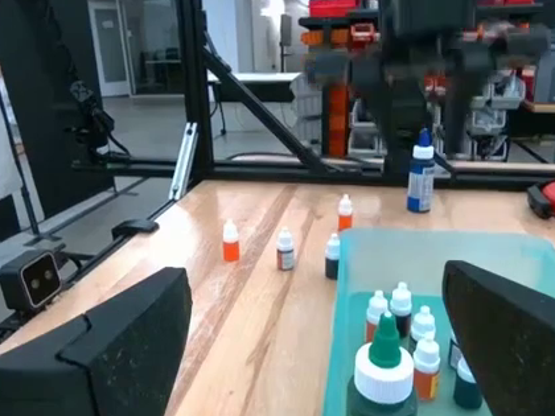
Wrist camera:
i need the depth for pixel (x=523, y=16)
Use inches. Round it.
71 inches.

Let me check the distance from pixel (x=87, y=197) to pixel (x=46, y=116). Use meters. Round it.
0.61 meters.

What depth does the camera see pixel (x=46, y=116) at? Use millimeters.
2528 millimeters.

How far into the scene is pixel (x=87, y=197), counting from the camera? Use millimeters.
2916 millimeters.

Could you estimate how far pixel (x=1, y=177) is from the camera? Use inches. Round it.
89 inches.

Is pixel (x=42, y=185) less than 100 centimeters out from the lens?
No.

